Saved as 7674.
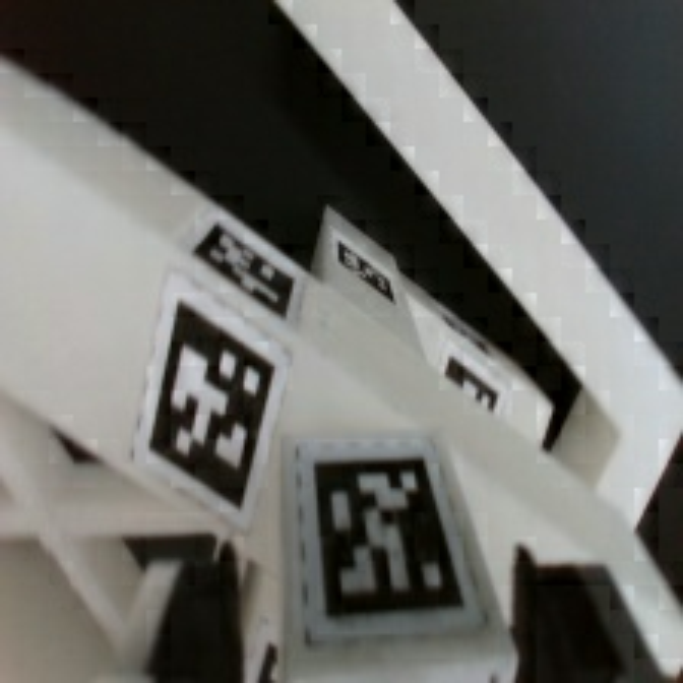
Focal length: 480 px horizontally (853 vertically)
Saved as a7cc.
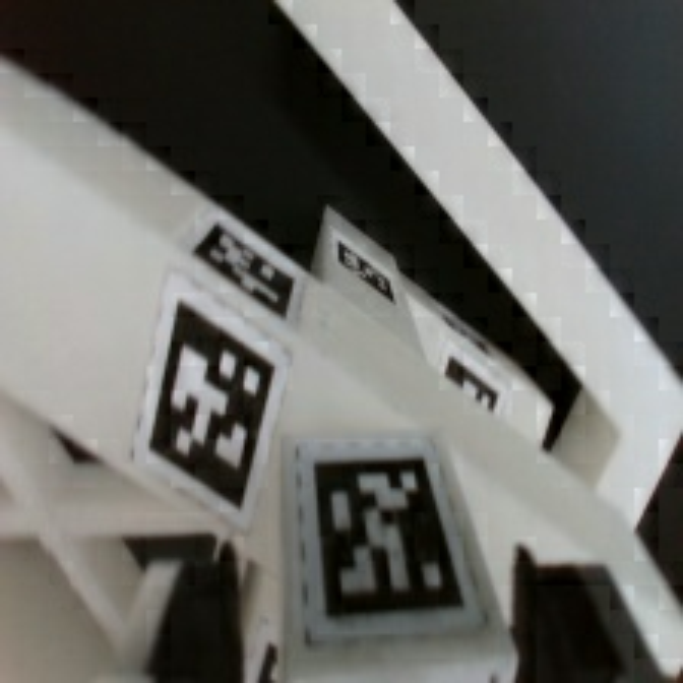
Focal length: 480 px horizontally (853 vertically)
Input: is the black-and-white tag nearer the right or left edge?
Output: Left
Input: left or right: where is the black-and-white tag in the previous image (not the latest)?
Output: Left
